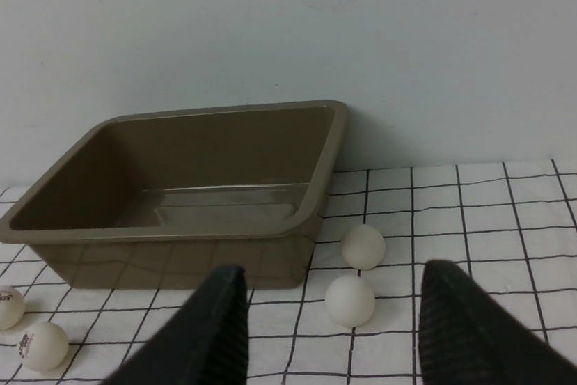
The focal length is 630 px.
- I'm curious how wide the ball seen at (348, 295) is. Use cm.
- 3.9 centimetres
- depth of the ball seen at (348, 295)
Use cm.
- 49.2 centimetres
